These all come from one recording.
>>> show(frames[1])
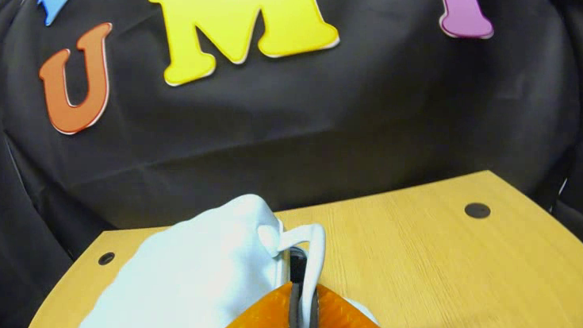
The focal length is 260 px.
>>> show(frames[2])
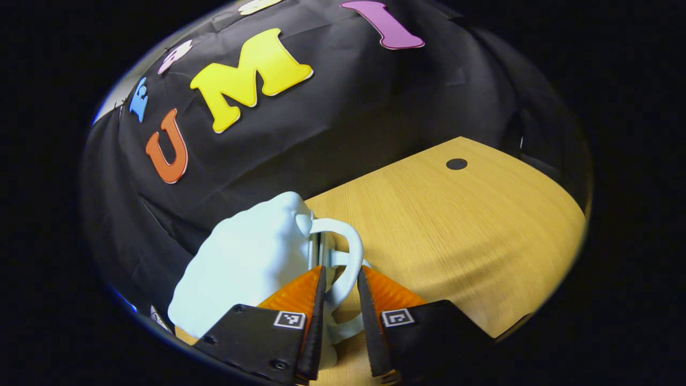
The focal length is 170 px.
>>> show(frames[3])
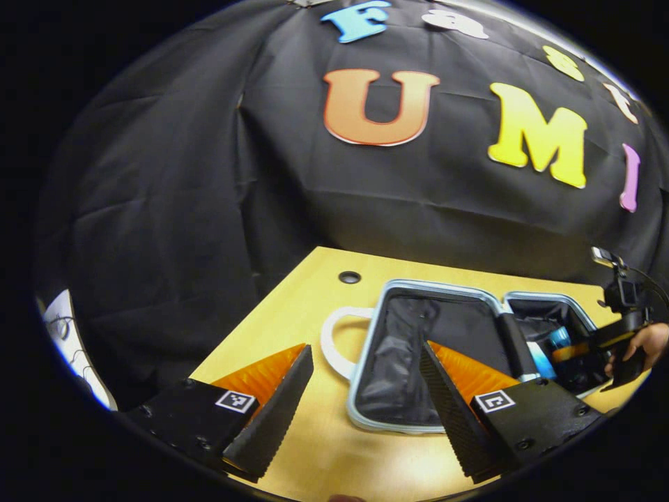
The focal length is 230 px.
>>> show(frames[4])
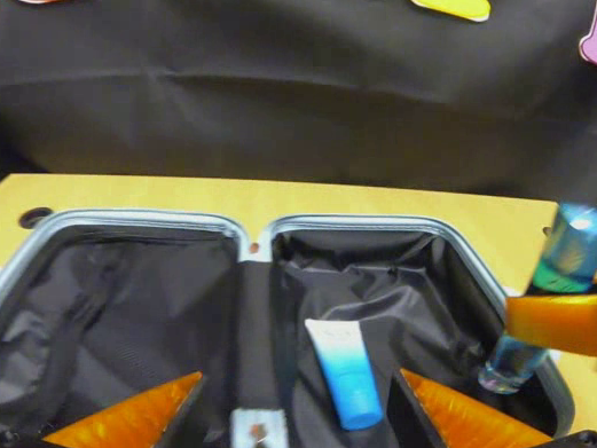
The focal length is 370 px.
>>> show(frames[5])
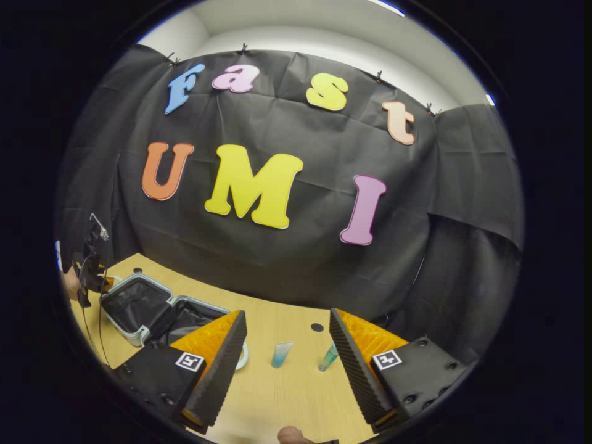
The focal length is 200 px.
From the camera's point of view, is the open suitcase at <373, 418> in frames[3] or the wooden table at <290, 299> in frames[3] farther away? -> the wooden table
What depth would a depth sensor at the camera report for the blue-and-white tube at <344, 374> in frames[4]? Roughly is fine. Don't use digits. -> two hundred fifty-six millimetres
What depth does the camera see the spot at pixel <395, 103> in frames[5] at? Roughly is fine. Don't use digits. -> seven hundred ninety-five millimetres
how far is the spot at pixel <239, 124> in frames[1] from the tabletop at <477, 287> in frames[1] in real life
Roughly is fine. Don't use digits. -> five hundred millimetres
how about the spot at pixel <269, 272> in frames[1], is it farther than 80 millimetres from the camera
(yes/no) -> yes
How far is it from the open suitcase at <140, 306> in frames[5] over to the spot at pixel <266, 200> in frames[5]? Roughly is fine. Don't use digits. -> six hundred seventy-six millimetres
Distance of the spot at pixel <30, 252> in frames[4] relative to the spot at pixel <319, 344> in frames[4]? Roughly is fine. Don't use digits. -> two hundred eighty-seven millimetres
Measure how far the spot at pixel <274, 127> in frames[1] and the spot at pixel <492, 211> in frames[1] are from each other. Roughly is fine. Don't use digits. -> four hundred fifty-six millimetres
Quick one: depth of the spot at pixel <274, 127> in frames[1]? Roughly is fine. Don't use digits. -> four hundred sixty-two millimetres
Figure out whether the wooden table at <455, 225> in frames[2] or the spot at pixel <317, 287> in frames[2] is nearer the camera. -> the spot at pixel <317, 287> in frames[2]
